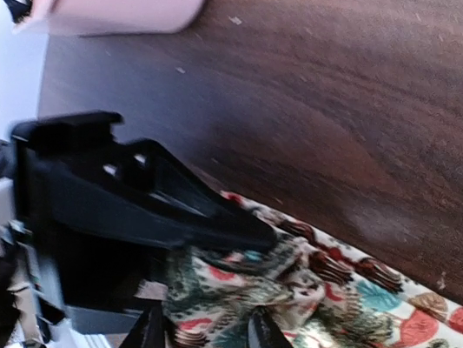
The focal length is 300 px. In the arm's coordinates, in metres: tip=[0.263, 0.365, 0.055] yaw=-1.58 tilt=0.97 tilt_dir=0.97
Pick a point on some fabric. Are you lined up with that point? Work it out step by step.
Fabric: at (353, 316)
Where the gripper would land if lowered straight down: (275, 290)
Error right in the image: about 0.039 m
Error up in the image: about -0.001 m
Image right, in the arm's axes = (cos(yaw), sin(yaw)) = (cos(-1.58), sin(-1.58)) = (-0.009, -1.000)
Image up, in the arm's axes = (-sin(yaw), cos(yaw)) = (1.000, -0.009)
Move = error right * image right + error up * image up = 0.039 * (-0.009, -1.000) + (-0.001) * (1.000, -0.009) = (-0.001, -0.039) m
New position = tip + move = (0.263, 0.365) + (-0.001, -0.039) = (0.262, 0.326) m
Length of the move = sqrt((-0.001)^2 + (-0.039)^2) = 0.039 m
Lined up (within 0.02 m)? 0.039 >= 0.02, so no
